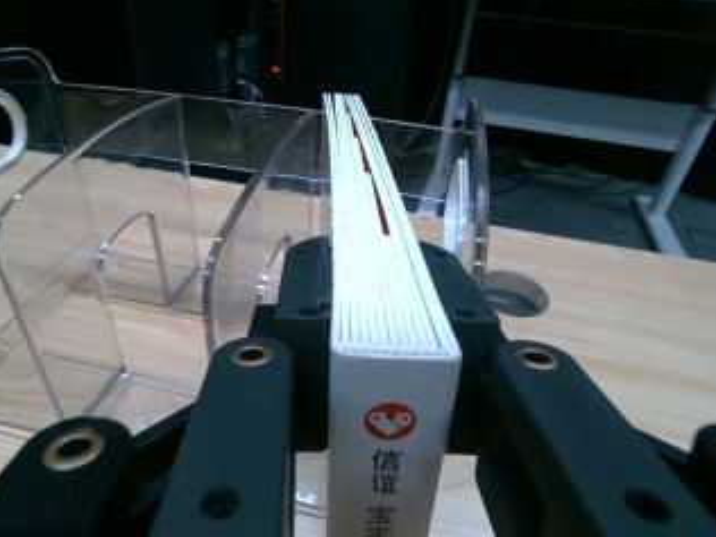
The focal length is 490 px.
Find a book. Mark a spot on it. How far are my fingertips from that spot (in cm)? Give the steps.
Where the fingertips would meet: at (364, 293), depth ≈ 11.2 cm
Book: at (386, 300), depth ≈ 8.0 cm
Ahead = object depth − fingertip depth = 8.0 − 11.2 = -3.2 cm
Right of the fingertips ≈ 0.1 cm
Down from the fingertips ≈ -0.1 cm
Straight-line distance = √(ahead² + right² + down²) = √((-3.2)² + 0.1² + (-0.1)²) = 3.2 cm
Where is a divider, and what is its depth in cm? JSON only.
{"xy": [259, 236], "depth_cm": 19.9}
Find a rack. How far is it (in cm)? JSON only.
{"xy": [73, 288], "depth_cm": 21.4}
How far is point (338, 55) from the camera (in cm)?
168.5
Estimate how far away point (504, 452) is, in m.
0.070
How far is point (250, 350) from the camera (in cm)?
7.4
